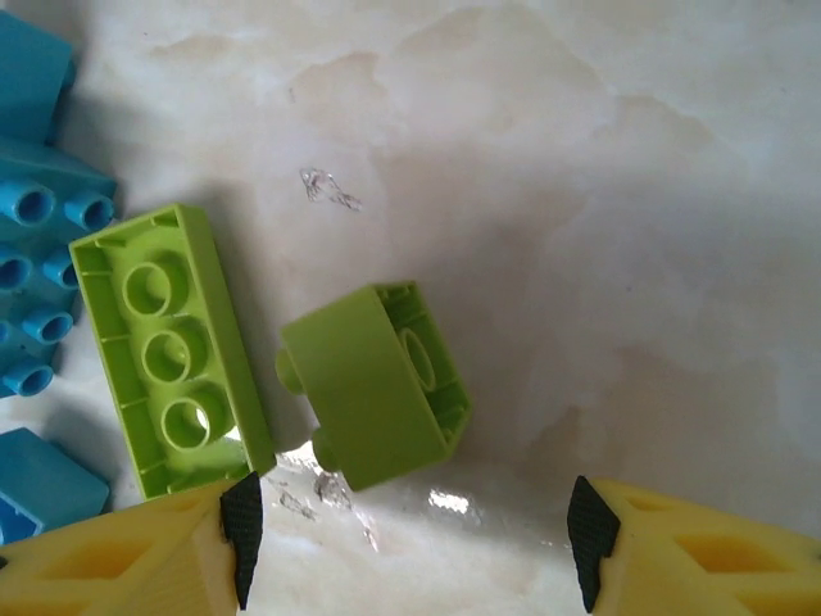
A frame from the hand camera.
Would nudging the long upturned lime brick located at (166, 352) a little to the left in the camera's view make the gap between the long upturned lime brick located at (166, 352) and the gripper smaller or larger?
Larger
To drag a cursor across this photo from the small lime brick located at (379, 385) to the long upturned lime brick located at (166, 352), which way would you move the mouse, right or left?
Left
